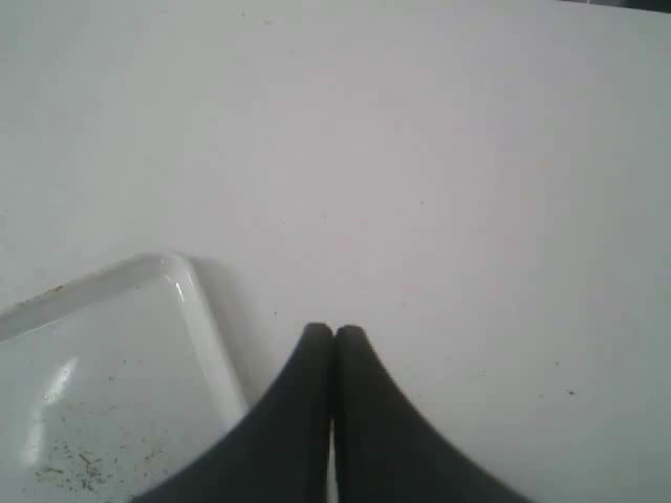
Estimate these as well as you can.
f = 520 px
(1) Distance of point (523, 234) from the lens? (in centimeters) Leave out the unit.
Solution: 36.8
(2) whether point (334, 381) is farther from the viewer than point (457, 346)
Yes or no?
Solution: No.
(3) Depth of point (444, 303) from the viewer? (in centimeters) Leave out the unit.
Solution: 34.7
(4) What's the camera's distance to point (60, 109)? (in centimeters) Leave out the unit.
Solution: 42.2
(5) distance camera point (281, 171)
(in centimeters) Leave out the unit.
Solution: 39.4
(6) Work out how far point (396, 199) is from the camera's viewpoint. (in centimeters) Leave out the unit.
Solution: 38.2
